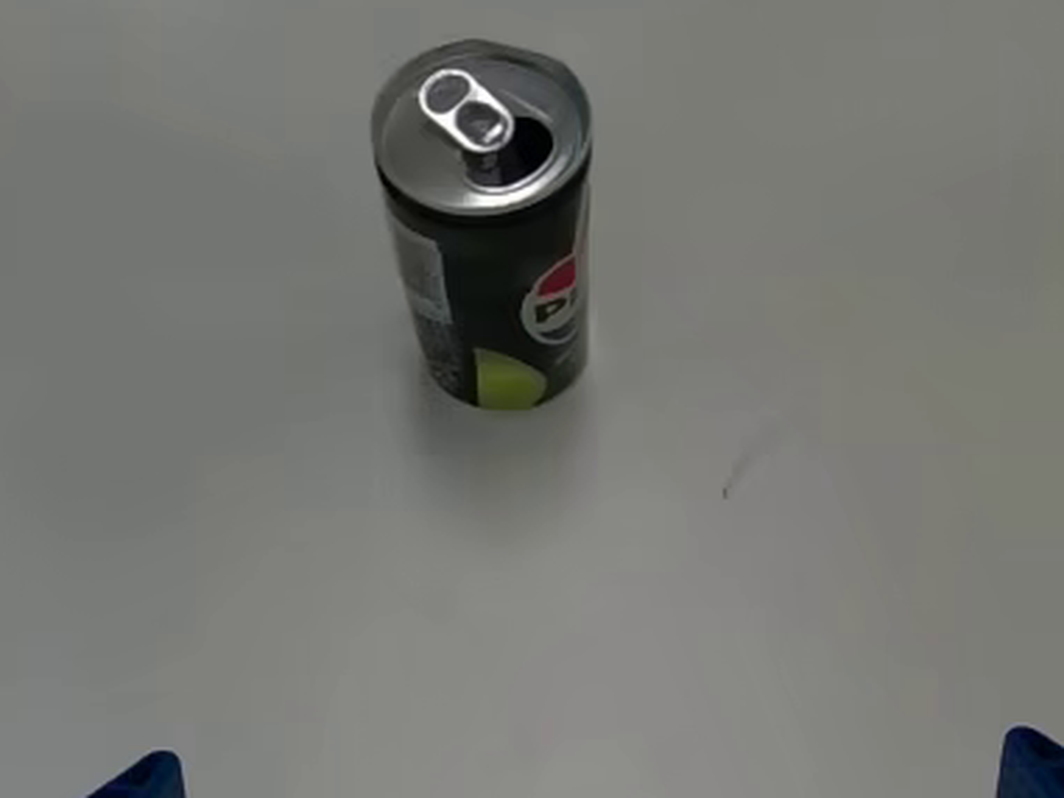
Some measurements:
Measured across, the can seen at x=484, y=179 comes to 4.6 cm.
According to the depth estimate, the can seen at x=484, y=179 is 24.9 cm from the camera.
